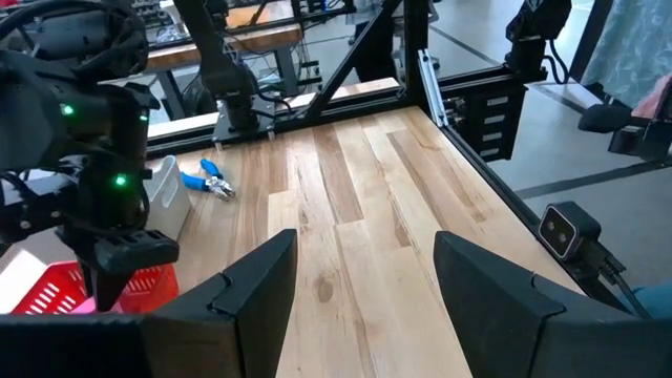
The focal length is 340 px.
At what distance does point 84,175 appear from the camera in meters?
0.282

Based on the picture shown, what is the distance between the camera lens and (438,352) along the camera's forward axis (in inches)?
12.16

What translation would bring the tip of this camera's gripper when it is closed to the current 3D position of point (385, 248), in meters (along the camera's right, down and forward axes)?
(0.049, 0.051, 0.310)

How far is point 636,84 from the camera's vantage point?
214.2cm

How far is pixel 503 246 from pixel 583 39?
9.412 ft

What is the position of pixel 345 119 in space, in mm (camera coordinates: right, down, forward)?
(16, -154, 723)

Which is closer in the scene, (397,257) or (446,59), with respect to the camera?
(397,257)

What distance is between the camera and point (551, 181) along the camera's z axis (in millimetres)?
1863

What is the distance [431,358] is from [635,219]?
1804 mm

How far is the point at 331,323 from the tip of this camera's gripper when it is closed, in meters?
0.266

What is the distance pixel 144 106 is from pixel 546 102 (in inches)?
117.98

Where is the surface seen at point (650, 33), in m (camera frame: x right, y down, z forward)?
(1.841, -0.934, 1.984)

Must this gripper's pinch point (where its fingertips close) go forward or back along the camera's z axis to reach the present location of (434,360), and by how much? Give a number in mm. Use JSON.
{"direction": "forward", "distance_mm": 194}

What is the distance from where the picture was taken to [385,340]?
0.325m

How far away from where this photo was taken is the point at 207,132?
2.380ft

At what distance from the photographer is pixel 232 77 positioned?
23.75 inches

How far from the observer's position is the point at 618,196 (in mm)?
1695

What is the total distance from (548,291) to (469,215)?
0.401 metres

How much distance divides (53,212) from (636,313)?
513 millimetres

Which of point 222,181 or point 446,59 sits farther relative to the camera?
point 446,59

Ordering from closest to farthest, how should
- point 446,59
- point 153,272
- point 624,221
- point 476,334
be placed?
point 476,334 < point 153,272 < point 624,221 < point 446,59

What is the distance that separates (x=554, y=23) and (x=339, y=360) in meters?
0.723

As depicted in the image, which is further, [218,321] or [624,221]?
[624,221]

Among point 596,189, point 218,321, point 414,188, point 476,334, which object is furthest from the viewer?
point 596,189

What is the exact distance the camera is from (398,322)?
1.107 ft

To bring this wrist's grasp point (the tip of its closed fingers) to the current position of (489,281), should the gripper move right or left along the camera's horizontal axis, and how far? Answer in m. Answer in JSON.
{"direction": "right", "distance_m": 0.024}

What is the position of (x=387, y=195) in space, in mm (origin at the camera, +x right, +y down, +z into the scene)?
(73, 6, 501)
